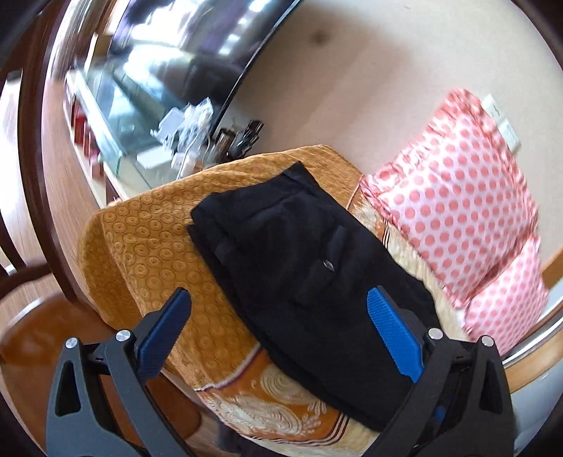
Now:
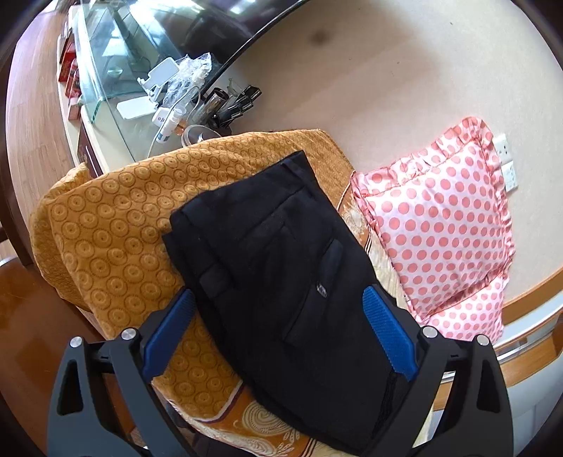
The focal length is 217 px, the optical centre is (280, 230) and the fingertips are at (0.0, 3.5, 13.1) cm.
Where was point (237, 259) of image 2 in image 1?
[241, 233]
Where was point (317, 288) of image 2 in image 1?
[324, 263]
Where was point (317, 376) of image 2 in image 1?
[334, 342]
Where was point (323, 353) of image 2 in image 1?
[338, 321]
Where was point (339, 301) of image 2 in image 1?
[349, 276]
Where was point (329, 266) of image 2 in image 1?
[333, 245]
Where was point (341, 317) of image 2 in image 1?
[355, 290]
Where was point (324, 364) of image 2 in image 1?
[341, 331]
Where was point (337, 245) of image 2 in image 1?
[341, 229]
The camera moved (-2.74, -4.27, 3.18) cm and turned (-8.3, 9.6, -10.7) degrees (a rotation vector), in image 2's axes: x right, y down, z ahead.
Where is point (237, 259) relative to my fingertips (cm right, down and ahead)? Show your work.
Same point in image 1: (241, 233)
Lens distortion: small
With the camera's turn undone = (241, 233) rotated by (8.3, -9.6, 10.7) degrees = (205, 190)
Shift in y = 190 − 259 = -69 px
Pixels from centre = 190 − 230 = -40 px
Depth = (focal length × move down − pixels from centre × move ahead) / shift = (217 × (-4.27) − (-40) × 3.18) / (-69) = (-926.59 − (-127.2)) / (-69) = -799.39 / (-69) = 11.6 cm
Right of the camera = (x − centre x) × depth / focal length = (237 − 280) × 11.6 / 217 = -2.3 cm
Down from the camera = (y − centre y) × depth / focal length = (259 − 230) × 11.6 / 217 = 1.6 cm
From the fingertips = (right, down, depth) − fingertips = (-2.3, 1.6, 11.6) − (0.0, 3.5, 13.1) = (-2.3, -1.9, -1.5) cm
Between the fingers? no
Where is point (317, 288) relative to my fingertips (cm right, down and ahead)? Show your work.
Same point in image 1: (324, 263)
Lens distortion: small
With the camera's turn undone = (324, 263) rotated by (8.3, -9.6, 10.7) degrees = (283, 235)
Shift in y = 235 − 288 = -53 px
Pixels from centre = 235 − 230 = 5 px
Depth = (focal length × move down − pixels from centre × move ahead) / shift = (217 × (-4.27) − 5 × 3.18) / (-53) = (-926.59 − 15.9) / (-53) = -942.49 / (-53) = 17.8 cm
Right of the camera ≈ 3.2 cm
Down from the camera ≈ 4.9 cm
From the fingertips = (right, down, depth) − fingertips = (3.2, 4.9, 17.8) − (0.0, 3.5, 13.1) = (3.2, 1.4, 4.7) cm
Between the fingers? no
